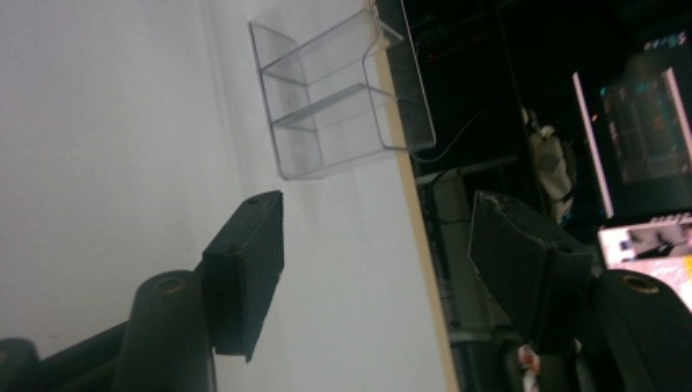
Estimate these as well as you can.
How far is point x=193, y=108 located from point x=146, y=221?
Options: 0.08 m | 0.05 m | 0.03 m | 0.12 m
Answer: 0.08 m
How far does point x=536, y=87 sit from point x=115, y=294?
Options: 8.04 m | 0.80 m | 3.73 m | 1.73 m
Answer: 1.73 m
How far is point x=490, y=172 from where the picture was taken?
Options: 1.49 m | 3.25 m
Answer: 1.49 m
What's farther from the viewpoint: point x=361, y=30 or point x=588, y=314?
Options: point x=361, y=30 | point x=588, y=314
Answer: point x=361, y=30
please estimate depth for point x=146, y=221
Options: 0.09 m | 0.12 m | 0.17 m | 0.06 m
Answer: 0.17 m
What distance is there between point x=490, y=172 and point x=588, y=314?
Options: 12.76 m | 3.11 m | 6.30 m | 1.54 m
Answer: 1.54 m
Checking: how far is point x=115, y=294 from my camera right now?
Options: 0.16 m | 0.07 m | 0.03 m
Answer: 0.16 m
